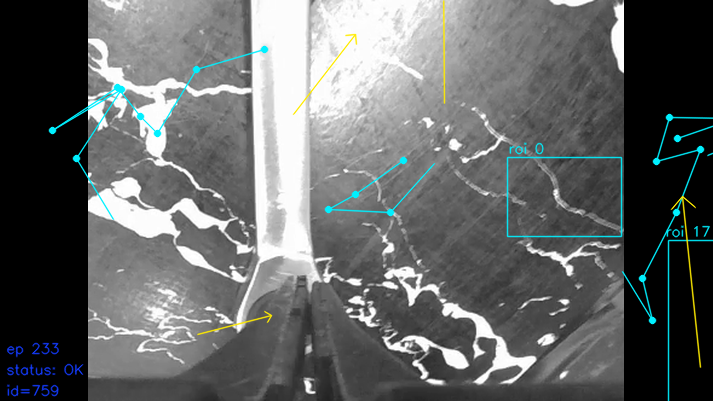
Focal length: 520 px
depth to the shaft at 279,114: 0.166 meters
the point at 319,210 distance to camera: 0.185 meters
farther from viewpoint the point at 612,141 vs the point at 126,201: the point at 612,141
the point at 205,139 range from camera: 0.165 meters
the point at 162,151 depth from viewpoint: 0.163 meters
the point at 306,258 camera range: 0.187 meters
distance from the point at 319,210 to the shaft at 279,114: 0.038 meters
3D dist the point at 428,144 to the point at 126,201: 0.104 meters
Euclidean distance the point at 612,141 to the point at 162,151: 0.162 meters
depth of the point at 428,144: 0.185 meters
